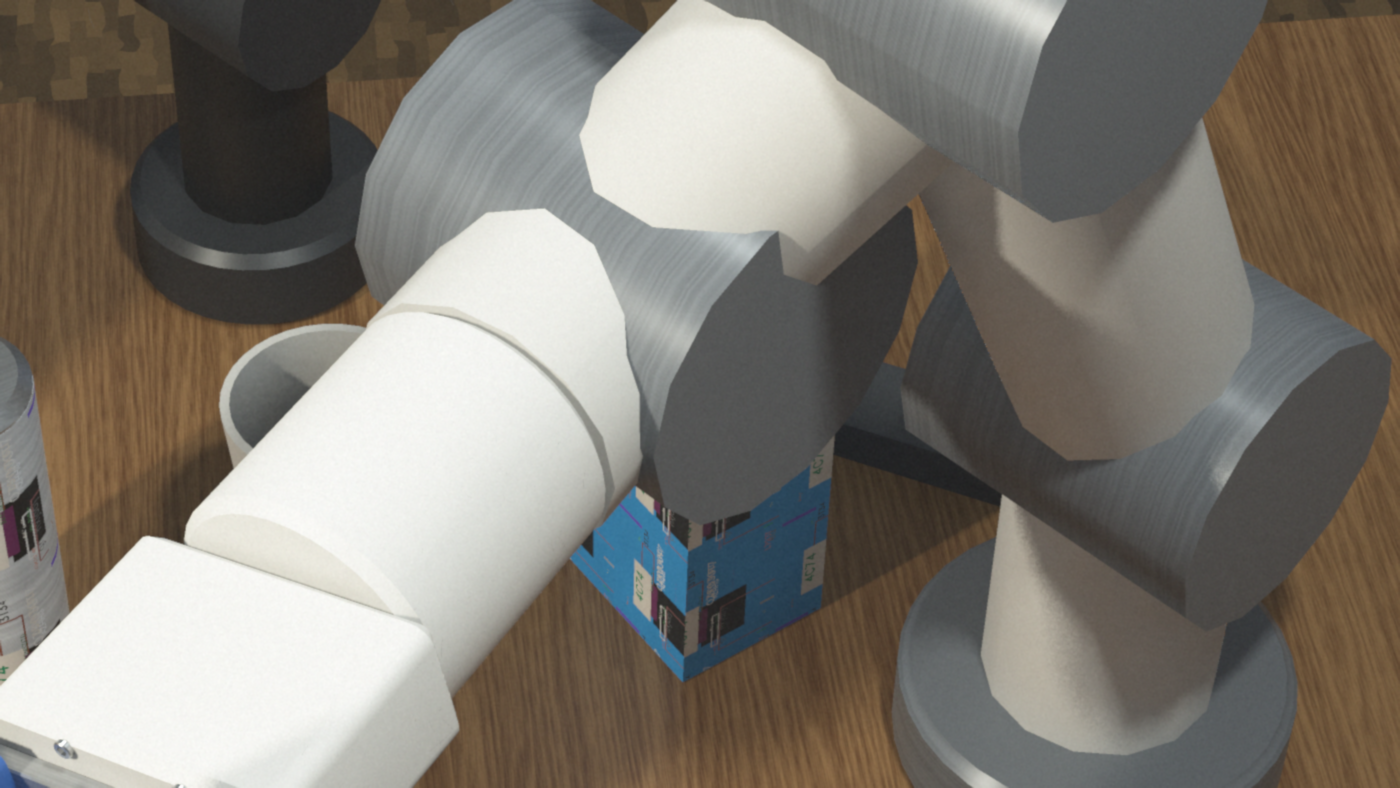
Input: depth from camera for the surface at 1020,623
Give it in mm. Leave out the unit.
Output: 1064
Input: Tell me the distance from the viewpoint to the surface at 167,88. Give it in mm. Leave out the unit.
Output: 2657
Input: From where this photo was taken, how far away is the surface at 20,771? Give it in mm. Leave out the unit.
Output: 775
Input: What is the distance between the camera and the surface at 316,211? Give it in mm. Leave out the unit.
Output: 1248
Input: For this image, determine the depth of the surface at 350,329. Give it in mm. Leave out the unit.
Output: 1114
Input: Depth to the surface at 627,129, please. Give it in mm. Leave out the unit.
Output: 835
